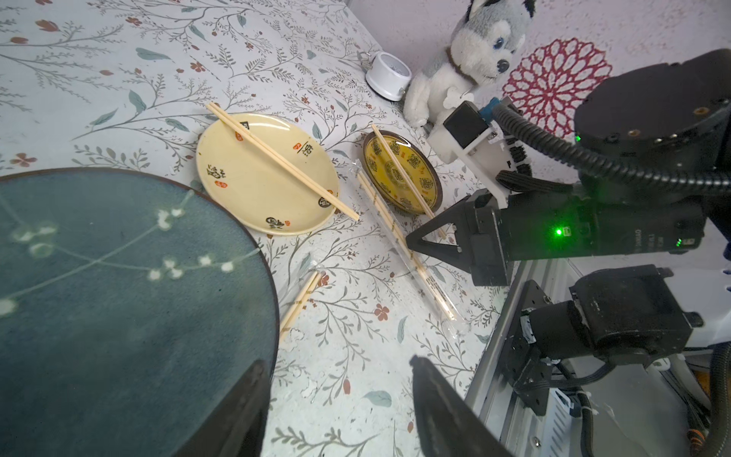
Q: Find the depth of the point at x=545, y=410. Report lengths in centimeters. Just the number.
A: 30.0
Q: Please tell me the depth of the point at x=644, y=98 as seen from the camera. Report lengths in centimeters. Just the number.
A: 14.0
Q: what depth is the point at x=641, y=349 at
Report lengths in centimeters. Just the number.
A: 24.7
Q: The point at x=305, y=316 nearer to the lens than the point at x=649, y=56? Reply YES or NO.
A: YES
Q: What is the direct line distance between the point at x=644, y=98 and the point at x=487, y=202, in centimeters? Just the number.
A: 10.4
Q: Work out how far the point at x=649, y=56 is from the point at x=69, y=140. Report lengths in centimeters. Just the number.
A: 76.2
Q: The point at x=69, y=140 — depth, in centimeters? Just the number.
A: 20.4
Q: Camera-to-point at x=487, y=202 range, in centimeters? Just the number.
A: 22.4
